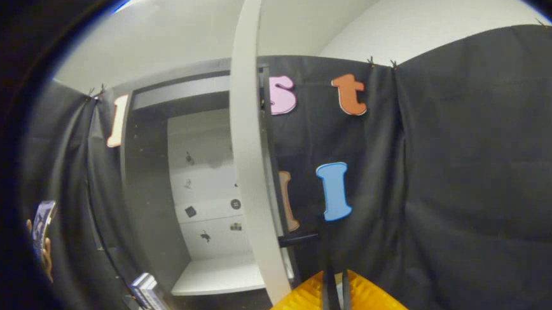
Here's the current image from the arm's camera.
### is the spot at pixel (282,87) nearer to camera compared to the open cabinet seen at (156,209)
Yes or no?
no

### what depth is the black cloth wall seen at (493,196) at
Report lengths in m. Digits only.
0.488

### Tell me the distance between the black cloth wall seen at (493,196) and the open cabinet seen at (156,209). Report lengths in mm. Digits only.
1260

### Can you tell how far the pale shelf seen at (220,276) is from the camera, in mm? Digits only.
519

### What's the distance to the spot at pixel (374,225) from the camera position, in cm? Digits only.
101.3

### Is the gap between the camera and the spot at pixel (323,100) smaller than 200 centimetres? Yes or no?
yes

